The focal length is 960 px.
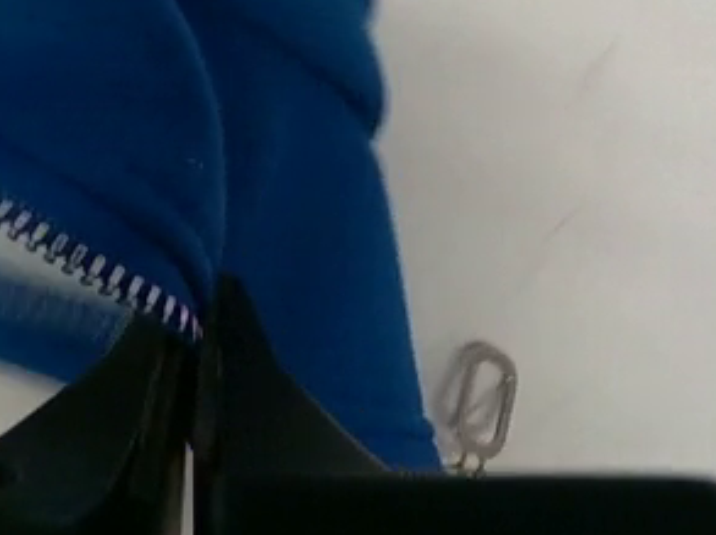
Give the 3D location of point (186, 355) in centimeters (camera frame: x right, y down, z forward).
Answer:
(-2.0, 1.0, 11.0)

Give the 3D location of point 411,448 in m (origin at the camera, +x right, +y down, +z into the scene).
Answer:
(0.011, 0.038, 0.213)

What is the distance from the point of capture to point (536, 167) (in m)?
0.21

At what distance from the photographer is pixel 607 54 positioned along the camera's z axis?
0.21 m

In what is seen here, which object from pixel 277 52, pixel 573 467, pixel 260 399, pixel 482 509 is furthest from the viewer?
pixel 573 467

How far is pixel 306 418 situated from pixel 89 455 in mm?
22

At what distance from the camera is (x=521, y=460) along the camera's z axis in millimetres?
237

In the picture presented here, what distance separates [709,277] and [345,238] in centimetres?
9.1

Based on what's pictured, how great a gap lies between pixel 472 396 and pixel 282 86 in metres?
0.09

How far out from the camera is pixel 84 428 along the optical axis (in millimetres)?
86

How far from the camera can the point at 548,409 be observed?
0.767ft

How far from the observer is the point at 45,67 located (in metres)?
0.16

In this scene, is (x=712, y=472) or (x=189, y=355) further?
(x=712, y=472)

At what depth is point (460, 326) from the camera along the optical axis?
0.22m

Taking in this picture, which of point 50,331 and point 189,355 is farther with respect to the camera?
point 50,331

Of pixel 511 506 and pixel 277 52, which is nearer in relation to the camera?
pixel 511 506

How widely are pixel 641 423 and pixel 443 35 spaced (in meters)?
0.11

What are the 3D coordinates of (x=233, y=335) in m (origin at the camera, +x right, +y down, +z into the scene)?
(-0.015, 0.008, 0.116)

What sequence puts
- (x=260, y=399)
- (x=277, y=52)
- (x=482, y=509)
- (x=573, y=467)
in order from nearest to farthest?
(x=482, y=509)
(x=260, y=399)
(x=277, y=52)
(x=573, y=467)

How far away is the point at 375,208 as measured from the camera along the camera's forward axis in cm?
20.0

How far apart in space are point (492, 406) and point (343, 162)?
0.237 ft

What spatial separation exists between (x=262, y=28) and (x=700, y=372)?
0.14 meters

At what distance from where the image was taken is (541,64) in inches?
8.03
